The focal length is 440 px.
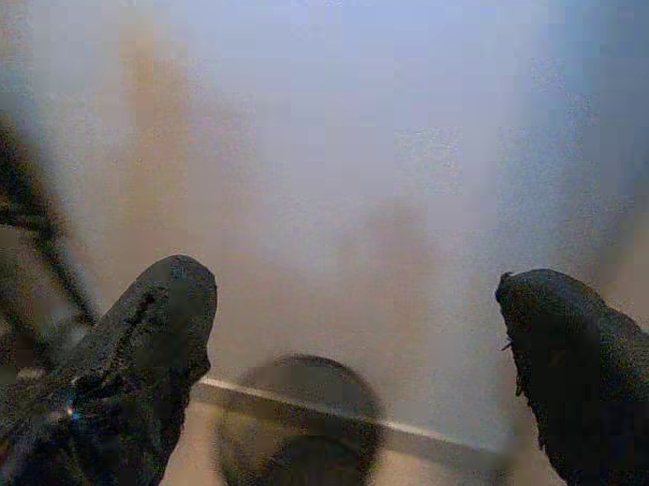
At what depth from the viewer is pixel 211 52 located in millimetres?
450

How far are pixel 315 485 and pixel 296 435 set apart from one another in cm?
9.8

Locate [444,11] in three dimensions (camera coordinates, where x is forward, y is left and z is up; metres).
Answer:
(0.364, -0.102, 0.197)

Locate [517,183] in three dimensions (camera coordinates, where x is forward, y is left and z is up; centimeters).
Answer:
(44.1, -19.9, 6.1)

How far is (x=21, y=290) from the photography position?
84.8 cm

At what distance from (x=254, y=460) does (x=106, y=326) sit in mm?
903

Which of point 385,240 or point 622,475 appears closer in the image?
point 622,475

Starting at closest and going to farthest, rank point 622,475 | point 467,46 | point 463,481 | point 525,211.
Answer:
1. point 622,475
2. point 467,46
3. point 525,211
4. point 463,481

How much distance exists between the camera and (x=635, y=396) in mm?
61

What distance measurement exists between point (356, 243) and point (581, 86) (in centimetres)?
29.6

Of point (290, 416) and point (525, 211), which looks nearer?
point (525, 211)

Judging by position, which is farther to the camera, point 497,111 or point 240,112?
point 240,112

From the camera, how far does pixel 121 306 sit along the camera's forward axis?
0.250 feet

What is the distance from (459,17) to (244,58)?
0.703 ft

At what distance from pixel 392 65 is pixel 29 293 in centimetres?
82.3

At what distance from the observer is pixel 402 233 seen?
0.527 metres

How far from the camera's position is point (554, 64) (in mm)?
362

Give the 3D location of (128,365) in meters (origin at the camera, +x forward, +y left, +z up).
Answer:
(0.065, 0.030, -0.018)

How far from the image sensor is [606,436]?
0.067m

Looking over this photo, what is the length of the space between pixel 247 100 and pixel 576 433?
1.519 ft

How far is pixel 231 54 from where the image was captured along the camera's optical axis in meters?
0.445

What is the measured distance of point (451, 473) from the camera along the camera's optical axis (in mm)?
838

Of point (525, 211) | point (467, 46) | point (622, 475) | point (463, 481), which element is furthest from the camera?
point (463, 481)
